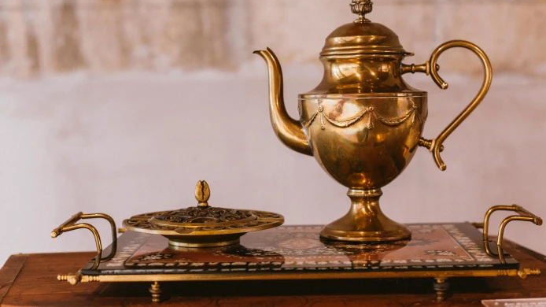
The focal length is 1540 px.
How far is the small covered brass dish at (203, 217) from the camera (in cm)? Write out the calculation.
Endpoints: (122, 222), (284, 222)
Real size: about 18.2 cm
Apparent size = 284 - 122 = 162 px
Distance = focal length * real size / apparent size = 1540 * 18.2 / 162 = 173.0 cm
